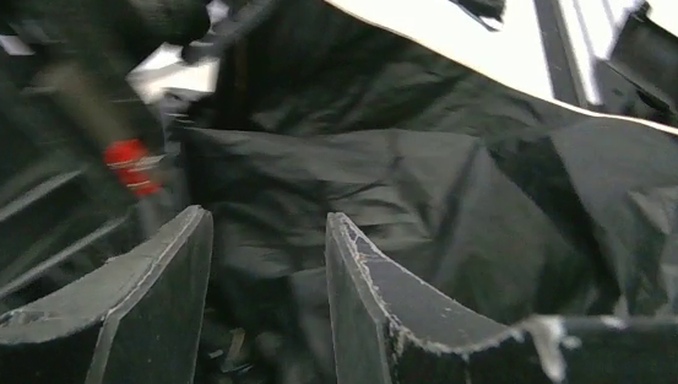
How far does the surface at (379, 152) lie from the point of view of this shot (centimeters)? Answer: 30.1 cm
How far does the surface at (488, 298) lie from the point of view of this shot (centimeters)? Answer: 28.0 cm
How far does the surface at (166, 282) lie from the point of view of this shot (centimeters)? Answer: 9.5 cm
How far does the surface at (353, 282) lie from the point of view of this shot (centimeters)? Answer: 9.5 cm
How far does the surface at (21, 247) lie from the point of view of this shot (centimeters)? Answer: 14.4 cm
How far does the surface at (151, 344) lie from the point of view of this shot (centimeters)? Answer: 8.6 cm
Report the depth value at the surface at (131, 293). (in centimeters) Answer: 8.2 cm
